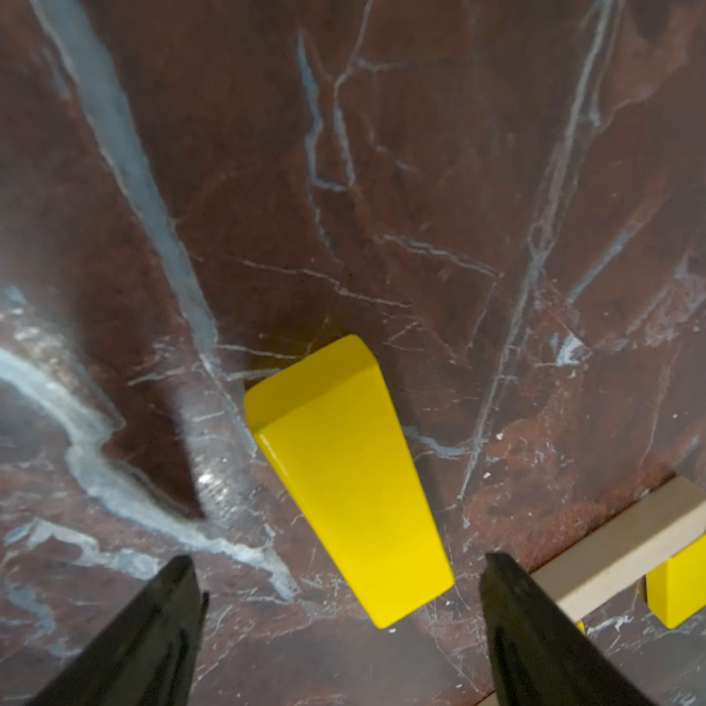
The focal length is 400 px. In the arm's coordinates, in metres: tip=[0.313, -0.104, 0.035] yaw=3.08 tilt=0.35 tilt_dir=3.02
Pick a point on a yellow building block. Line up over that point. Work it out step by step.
Yellow building block: pixel (325, 428)
Going straight down, the gripper lands at: (331, 547)
Gap right in the picture: about 0.000 m
Gap up in the picture: about 0.036 m
Picture right, in the arm's axes = (cos(yaw), sin(yaw)) = (cos(3.08), sin(3.08)) = (-0.998, 0.062)
Picture up, in the arm's axes = (-sin(yaw), cos(yaw)) = (-0.062, -0.998)
Move = gap right * picture right + gap up * picture up = 0.000 * (-0.998, 0.062) + 0.036 * (-0.062, -0.998) = (-0.002, -0.036) m
Target = tip + move = (0.313, -0.104) + (-0.002, -0.036) = (0.311, -0.140) m
Distance to move = sqrt((-0.002)^2 + (-0.036)^2) = 0.036 m
Lined up before the move (within 0.02 m)? 0.036 >= 0.02, so no
